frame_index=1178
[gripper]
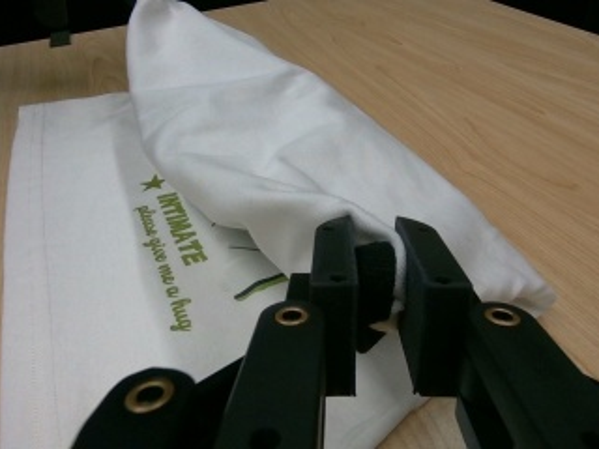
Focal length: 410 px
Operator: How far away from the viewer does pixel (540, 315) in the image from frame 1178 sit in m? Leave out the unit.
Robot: 0.168
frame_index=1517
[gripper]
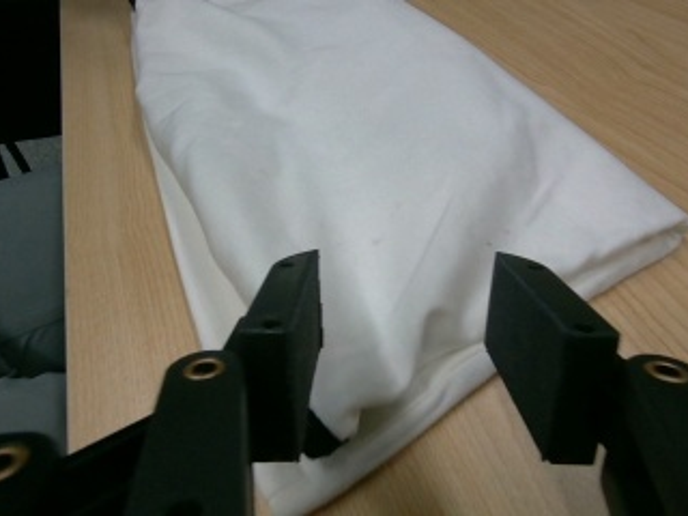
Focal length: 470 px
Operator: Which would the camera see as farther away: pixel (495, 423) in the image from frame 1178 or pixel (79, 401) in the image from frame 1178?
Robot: pixel (79, 401) in the image from frame 1178
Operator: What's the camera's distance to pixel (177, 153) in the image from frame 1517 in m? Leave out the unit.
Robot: 0.207
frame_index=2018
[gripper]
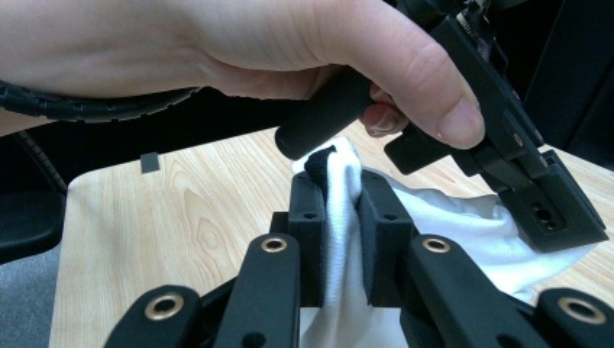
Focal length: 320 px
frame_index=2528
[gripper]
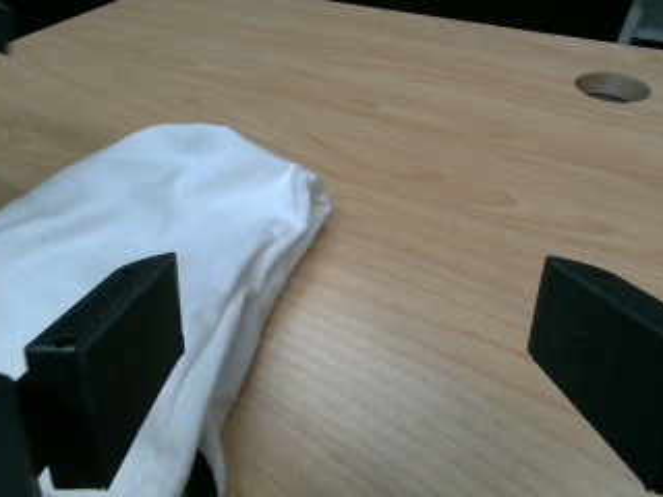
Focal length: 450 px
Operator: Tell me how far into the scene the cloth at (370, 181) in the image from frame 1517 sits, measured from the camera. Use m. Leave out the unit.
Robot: 0.188
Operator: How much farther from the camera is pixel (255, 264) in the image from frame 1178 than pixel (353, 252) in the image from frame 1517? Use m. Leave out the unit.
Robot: 0.038
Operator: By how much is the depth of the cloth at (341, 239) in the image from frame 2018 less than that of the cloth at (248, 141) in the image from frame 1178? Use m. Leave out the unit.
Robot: 0.092
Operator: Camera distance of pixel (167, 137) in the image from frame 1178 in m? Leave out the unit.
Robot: 0.188
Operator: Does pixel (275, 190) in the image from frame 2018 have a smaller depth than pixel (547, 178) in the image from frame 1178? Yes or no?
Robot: No
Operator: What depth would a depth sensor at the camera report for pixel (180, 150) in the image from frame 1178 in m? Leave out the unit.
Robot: 0.180
